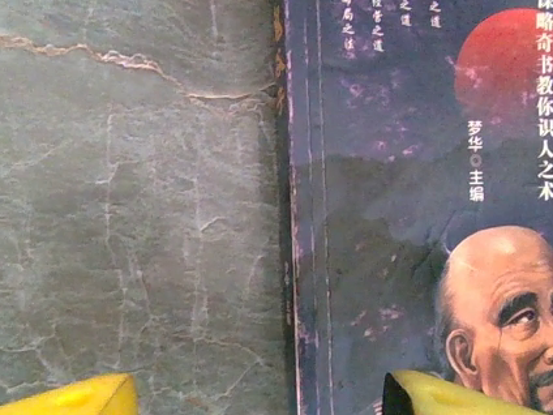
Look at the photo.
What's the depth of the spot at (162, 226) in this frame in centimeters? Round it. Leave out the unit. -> 13
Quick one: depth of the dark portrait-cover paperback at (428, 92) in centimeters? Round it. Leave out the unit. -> 14
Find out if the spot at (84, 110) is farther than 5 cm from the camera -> Yes.
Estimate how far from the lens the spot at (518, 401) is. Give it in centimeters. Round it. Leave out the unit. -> 14
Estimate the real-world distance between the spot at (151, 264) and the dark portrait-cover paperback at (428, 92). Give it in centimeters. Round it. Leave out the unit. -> 8
